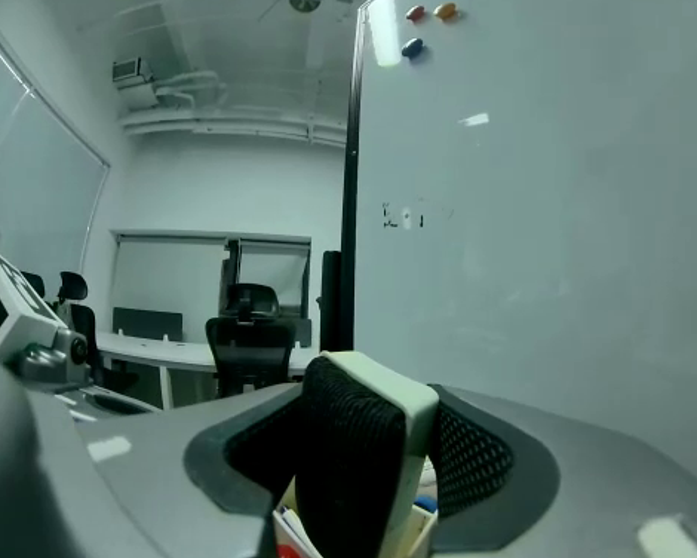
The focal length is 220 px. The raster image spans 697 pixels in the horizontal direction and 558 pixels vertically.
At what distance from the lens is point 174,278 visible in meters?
1.86

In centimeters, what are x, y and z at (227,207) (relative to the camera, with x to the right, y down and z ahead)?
(-114.8, -67.6, 197.4)

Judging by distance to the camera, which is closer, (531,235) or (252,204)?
(531,235)

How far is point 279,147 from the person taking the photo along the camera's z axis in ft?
6.91

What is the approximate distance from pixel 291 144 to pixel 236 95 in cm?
76.0

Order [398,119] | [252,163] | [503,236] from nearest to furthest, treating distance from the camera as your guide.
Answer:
[503,236]
[398,119]
[252,163]

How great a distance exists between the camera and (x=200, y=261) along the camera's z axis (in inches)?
76.52

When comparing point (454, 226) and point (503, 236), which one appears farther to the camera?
point (454, 226)

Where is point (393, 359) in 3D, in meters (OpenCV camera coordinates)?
(0.036, 0.066, 0.173)

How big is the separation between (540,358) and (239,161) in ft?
8.46

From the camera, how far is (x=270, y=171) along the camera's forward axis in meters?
2.07

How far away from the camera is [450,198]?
15.0cm

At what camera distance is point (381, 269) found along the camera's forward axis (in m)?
0.19

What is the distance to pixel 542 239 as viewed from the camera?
10.1 cm

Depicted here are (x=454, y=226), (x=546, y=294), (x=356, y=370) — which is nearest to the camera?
(x=356, y=370)

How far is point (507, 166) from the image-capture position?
118 millimetres

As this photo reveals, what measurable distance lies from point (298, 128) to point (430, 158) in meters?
2.25

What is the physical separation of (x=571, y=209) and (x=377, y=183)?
16.5 centimetres

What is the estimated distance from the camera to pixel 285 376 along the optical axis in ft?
4.21

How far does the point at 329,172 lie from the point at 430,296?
232.7 cm

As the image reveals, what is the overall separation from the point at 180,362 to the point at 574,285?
1730 millimetres

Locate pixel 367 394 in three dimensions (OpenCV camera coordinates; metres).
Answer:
(0.005, 0.036, 0.066)
